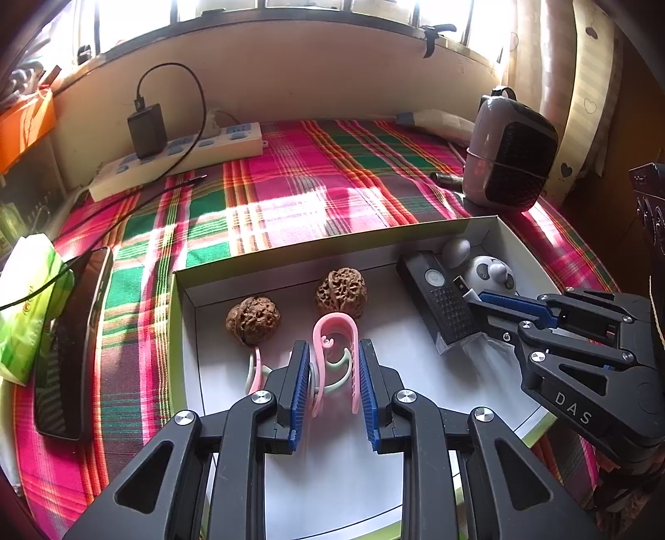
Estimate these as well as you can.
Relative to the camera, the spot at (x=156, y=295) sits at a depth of 5.8 in.
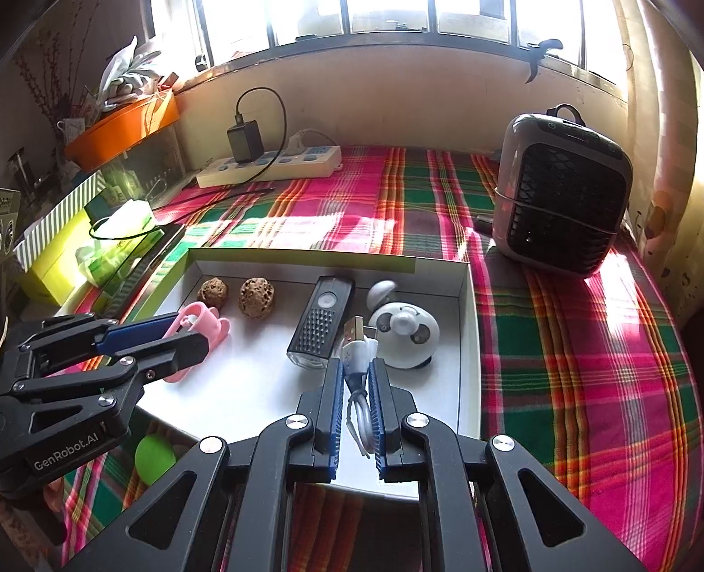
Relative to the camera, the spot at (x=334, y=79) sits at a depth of 15.0 in.
